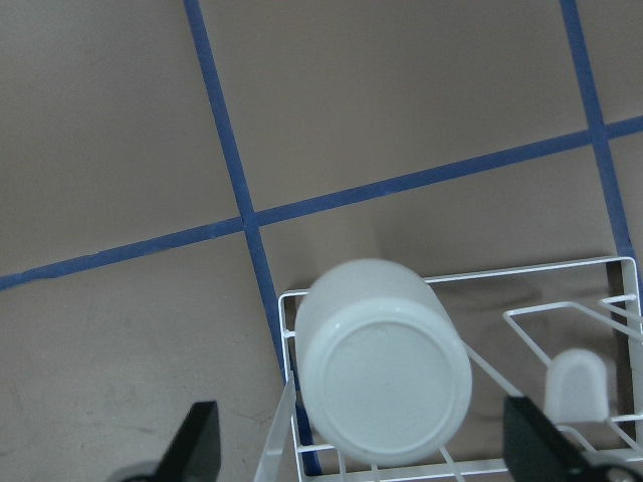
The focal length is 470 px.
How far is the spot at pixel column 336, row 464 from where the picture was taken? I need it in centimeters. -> I'd estimate 31.7 cm.
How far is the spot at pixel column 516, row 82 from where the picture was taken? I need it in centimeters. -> Roughly 30.1 cm from the viewpoint.
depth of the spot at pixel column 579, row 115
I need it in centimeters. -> I'd say 30.0 cm.
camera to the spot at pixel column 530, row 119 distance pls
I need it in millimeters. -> It's 302 mm away.
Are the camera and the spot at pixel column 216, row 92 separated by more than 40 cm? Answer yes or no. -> No.
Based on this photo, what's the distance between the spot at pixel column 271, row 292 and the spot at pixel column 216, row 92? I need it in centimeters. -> I'd say 13.9 cm.
